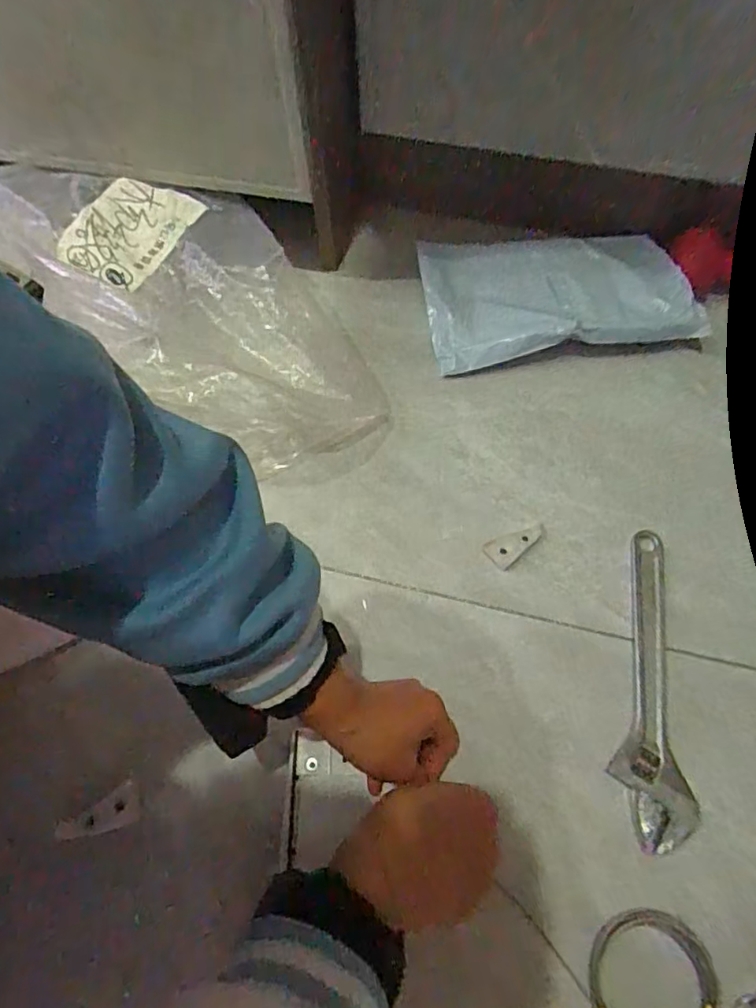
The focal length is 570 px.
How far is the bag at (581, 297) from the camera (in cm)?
62.2
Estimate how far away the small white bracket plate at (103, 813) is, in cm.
42.6
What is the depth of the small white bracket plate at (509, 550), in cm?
51.0
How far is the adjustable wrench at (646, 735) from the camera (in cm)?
45.8
